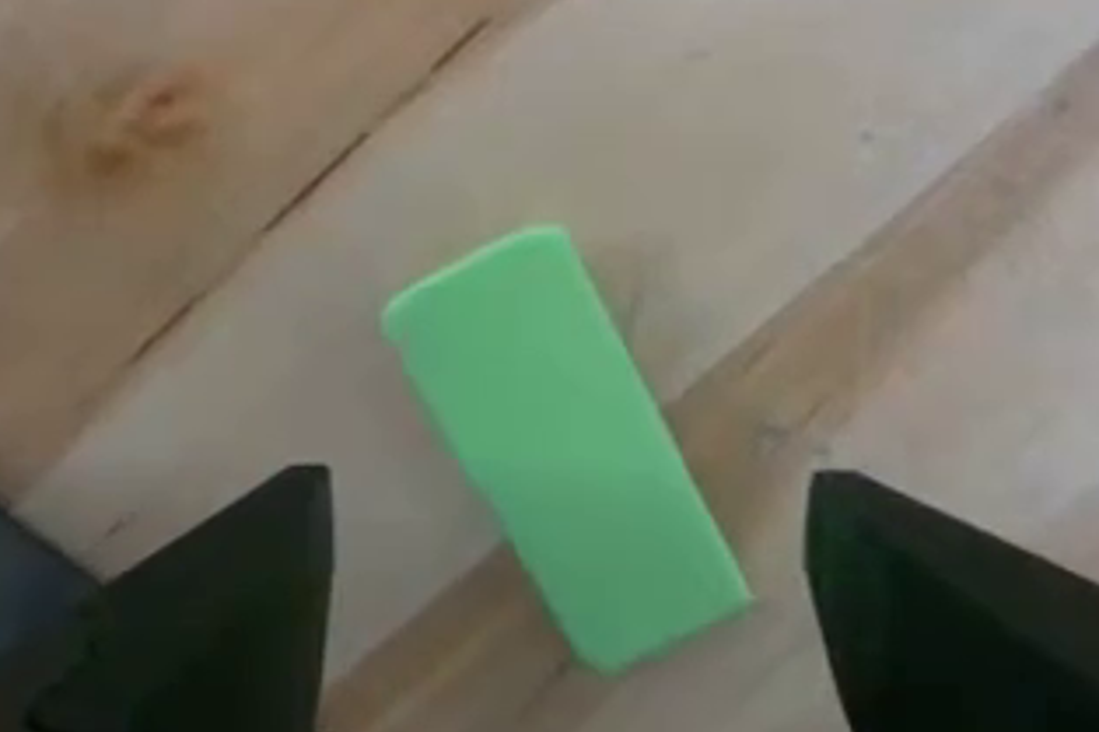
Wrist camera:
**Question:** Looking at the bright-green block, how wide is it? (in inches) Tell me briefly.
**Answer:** 0.9 inches or so.

